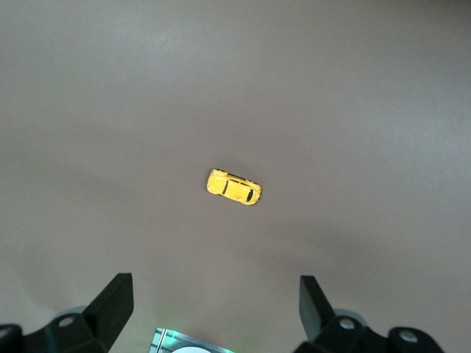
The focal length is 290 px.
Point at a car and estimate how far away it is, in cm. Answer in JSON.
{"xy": [224, 184], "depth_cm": 54.6}
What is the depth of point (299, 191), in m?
0.572
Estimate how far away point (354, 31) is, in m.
0.509
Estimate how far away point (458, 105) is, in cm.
52.4
